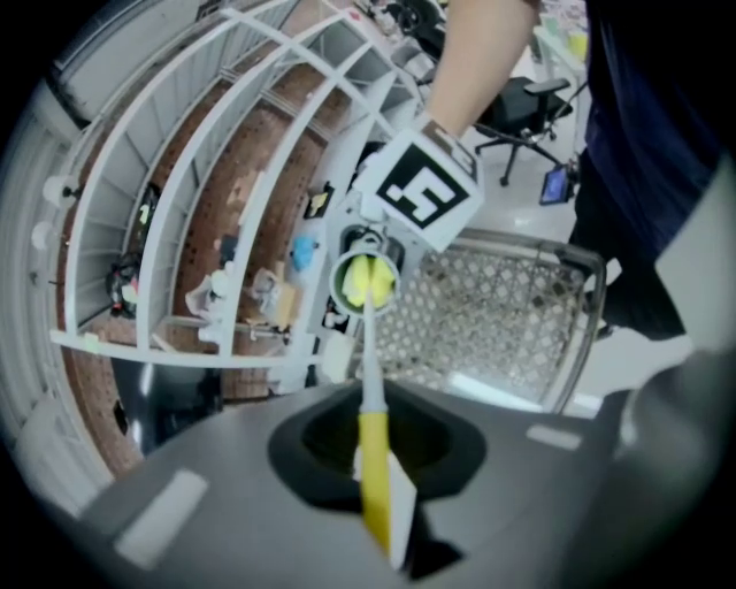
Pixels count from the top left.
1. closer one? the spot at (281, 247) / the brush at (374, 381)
The brush at (374, 381)
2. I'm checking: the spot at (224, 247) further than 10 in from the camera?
Yes
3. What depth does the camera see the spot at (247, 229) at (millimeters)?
About 694 mm
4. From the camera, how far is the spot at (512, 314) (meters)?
About 0.334 m
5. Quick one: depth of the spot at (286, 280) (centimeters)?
About 120.2 cm
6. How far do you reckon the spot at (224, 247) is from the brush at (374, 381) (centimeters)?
About 112.1 cm
